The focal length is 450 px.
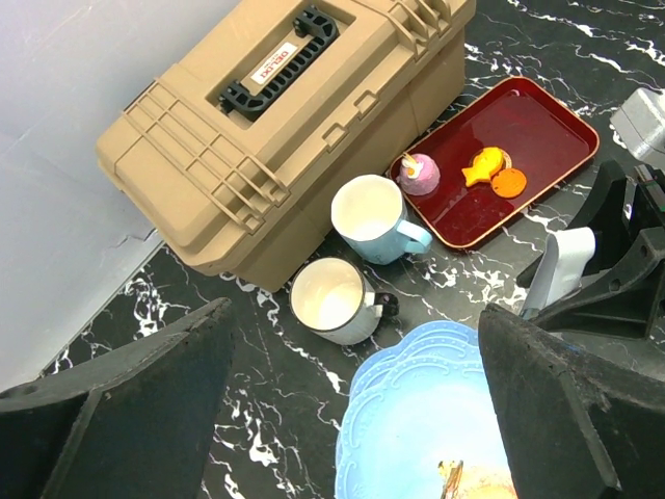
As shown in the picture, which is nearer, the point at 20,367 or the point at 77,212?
the point at 77,212

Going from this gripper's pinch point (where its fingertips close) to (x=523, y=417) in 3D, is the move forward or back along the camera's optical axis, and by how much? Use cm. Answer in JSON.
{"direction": "back", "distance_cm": 4.4}

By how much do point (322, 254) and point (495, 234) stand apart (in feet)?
0.759

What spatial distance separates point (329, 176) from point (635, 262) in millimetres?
350

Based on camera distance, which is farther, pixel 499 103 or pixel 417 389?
pixel 499 103

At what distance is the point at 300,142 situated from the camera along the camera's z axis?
46.3 centimetres

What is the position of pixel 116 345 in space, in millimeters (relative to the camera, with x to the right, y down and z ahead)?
(-318, 143, 683)

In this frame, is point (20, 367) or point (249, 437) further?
point (20, 367)

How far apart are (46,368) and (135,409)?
2.494ft

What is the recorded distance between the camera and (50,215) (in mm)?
617

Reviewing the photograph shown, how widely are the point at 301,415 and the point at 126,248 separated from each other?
0.385 meters

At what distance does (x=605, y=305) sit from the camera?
0.965 ft

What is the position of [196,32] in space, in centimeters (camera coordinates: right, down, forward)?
(-17.9, -28.8, 60.8)

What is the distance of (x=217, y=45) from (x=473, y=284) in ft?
1.355

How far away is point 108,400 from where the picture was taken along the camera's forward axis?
78mm

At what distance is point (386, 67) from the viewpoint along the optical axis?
472mm

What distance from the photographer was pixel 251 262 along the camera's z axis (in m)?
0.529

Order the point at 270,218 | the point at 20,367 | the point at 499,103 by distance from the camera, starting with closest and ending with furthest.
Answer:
1. the point at 270,218
2. the point at 499,103
3. the point at 20,367

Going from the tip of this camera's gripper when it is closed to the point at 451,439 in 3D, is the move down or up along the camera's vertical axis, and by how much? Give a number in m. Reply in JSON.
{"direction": "down", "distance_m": 0.113}

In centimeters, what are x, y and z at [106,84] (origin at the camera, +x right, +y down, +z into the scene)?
(-27.9, -20.4, 57.4)

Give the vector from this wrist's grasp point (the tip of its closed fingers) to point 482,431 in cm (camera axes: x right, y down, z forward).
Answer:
(9.6, 10.6, 15.1)

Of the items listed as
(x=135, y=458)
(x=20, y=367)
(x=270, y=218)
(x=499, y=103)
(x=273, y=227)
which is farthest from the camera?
(x=20, y=367)

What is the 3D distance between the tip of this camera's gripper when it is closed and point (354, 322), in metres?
0.350

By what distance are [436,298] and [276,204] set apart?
23.3 cm

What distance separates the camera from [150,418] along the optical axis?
92 mm

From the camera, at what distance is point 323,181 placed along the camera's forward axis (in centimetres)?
53.6

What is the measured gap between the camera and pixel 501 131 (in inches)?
23.80
